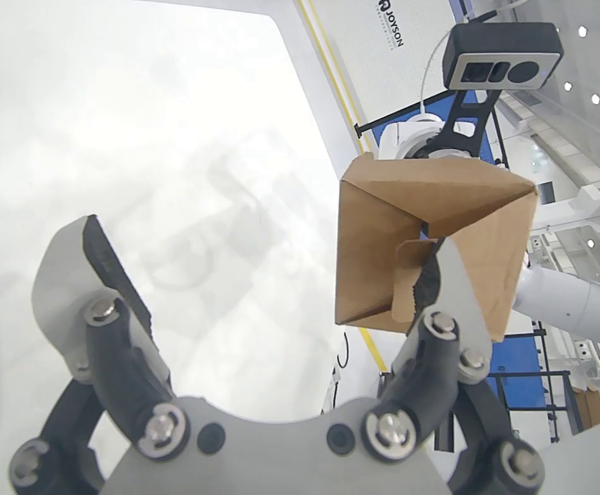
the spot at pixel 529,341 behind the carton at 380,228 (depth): 3.024 m
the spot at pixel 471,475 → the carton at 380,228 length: 0.098 m
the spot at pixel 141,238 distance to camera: 0.263 m
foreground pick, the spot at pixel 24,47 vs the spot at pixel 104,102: the spot at pixel 24,47
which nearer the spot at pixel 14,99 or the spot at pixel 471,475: the spot at pixel 471,475
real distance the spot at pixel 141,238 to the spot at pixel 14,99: 0.138 m
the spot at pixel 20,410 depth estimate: 0.170 m
